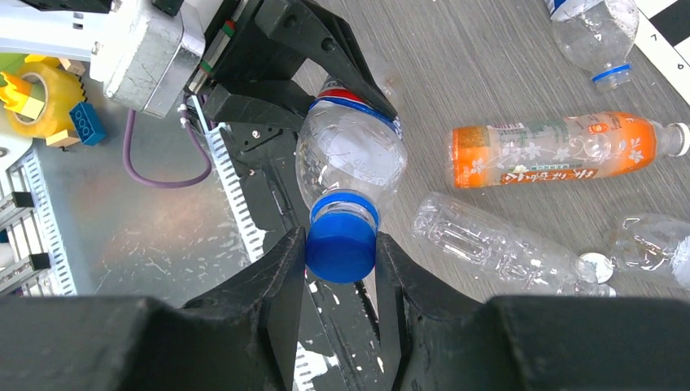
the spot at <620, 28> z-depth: 31.8 cm.
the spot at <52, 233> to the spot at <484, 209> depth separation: 20.8 cm.
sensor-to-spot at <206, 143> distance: 51.3 cm.
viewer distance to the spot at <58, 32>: 33.1 cm.
